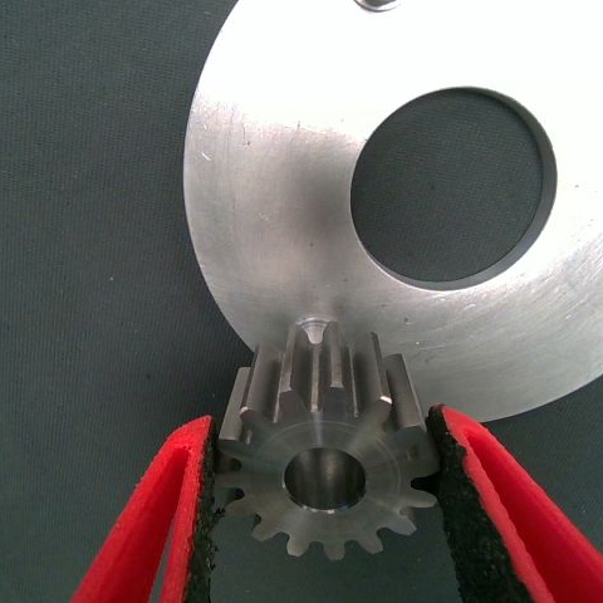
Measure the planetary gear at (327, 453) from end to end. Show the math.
True size ≈ 4.4 cm
Opposite edges: (321, 544), (337, 326)
Size in the image = √((337 − 321)² + (544 − 326)²) = 219 px
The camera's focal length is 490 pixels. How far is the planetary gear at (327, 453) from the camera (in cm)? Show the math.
Distance from the camera = focal length × true size / size in the image = 490 × 4.4 / 219 = 9.8 cm
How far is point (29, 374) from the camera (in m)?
0.159
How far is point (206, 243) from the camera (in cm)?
13.1
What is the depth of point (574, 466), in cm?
15.2
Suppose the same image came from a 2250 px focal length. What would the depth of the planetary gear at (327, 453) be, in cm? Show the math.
Distance from the camera = focal length × true size / size in the image = 2250 × 4.4 / 219 = 45.2 cm
